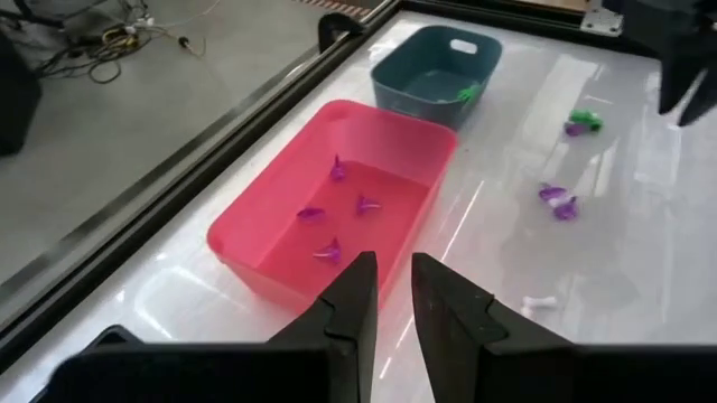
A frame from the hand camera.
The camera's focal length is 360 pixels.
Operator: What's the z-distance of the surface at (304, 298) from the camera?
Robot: 8.6 inches
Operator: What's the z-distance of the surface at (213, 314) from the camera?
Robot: 11.0 inches
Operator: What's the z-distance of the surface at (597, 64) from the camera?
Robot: 18.9 inches
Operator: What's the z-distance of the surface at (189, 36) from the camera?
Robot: 95.9 inches
